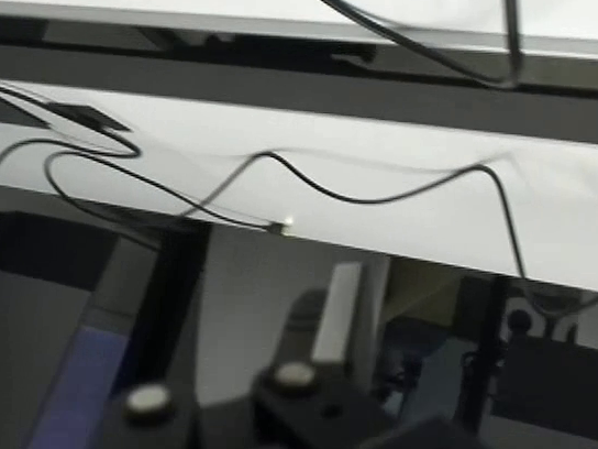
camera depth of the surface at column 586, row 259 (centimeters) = 101.9
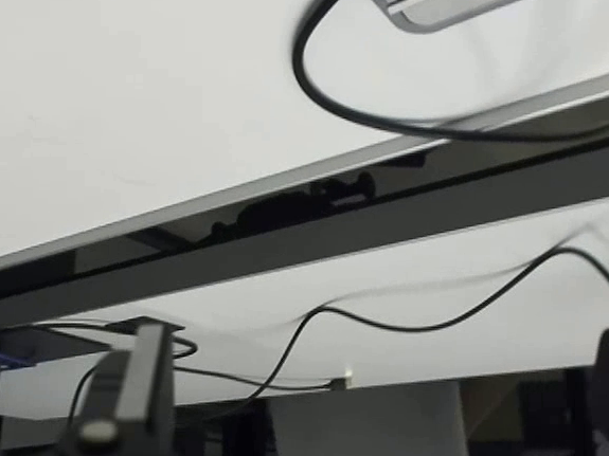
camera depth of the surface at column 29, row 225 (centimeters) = 66.3
